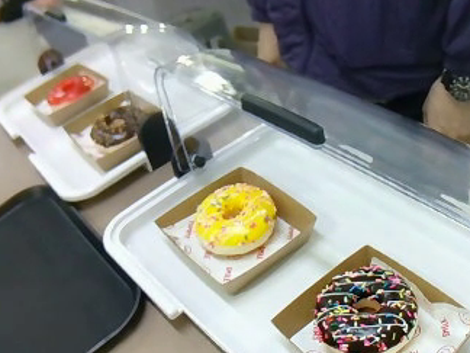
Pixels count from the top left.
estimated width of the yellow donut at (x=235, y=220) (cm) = 9.0
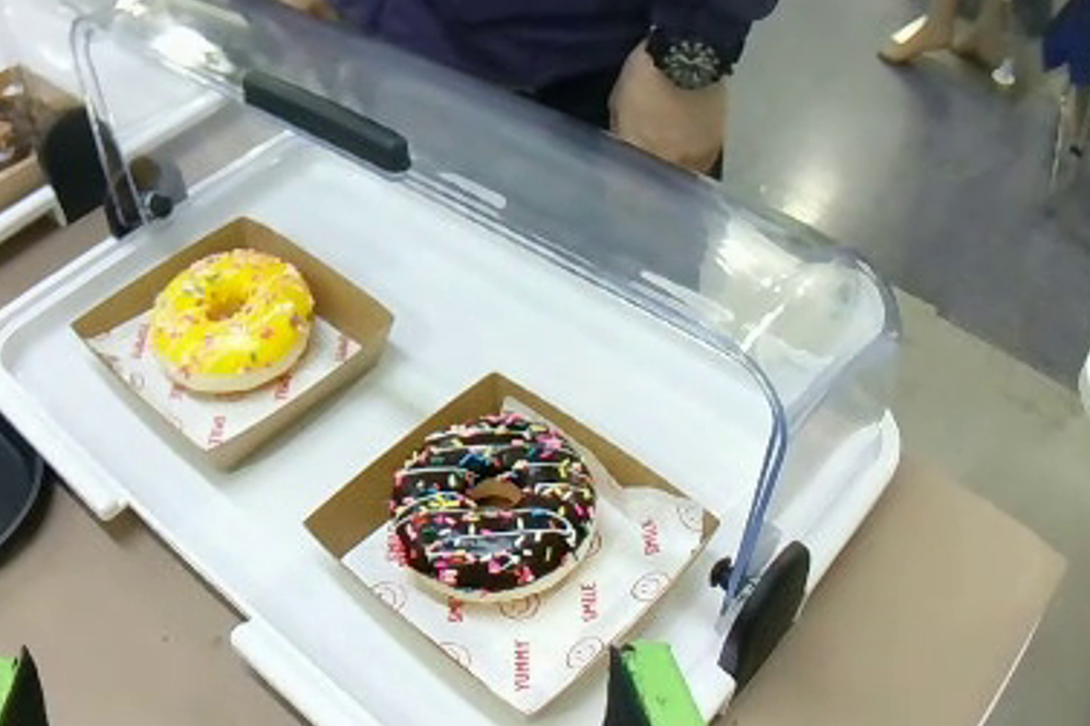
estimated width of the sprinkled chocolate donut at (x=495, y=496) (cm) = 8.9
